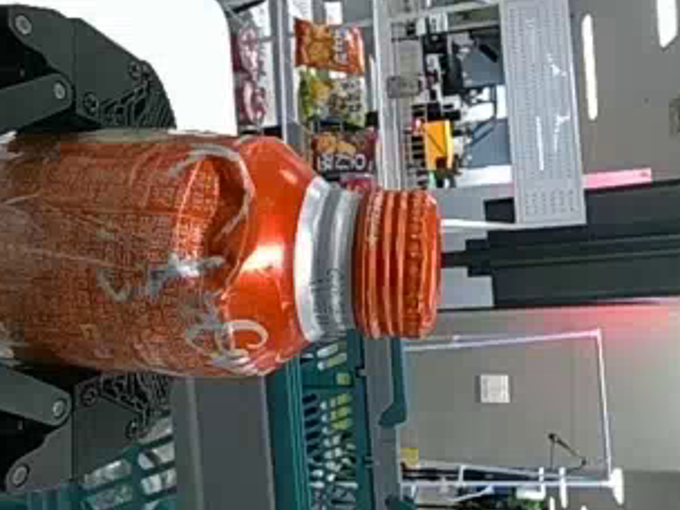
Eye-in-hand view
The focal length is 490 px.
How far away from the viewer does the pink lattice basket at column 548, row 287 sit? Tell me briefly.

This photo doesn't show any pink lattice basket.

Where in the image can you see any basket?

column 289, row 437

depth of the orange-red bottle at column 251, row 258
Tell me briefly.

From the lens, the orange-red bottle at column 251, row 258 is about 4.7 inches away.

